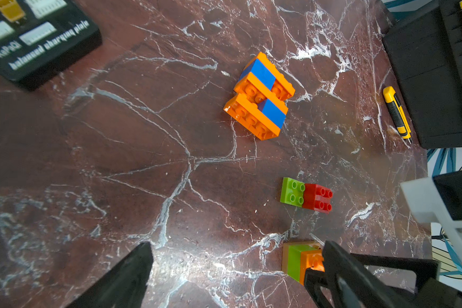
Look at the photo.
distance from camera to the orange-and-blue lego assembly located at <259, 109>? Reply in plain English.
That's 0.202 m.

How far to the left or right of where the gripper is pointing is the orange-and-blue lego assembly located at <259, 109>? Reply in plain English.
About 0.027 m right.

